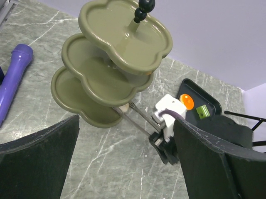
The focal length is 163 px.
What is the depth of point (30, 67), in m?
0.47
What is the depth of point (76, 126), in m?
0.14
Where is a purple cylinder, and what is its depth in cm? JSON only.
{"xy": [14, 70], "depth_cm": 42.0}
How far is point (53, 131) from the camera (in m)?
0.10
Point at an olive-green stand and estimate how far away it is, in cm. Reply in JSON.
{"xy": [83, 101], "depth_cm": 49.9}
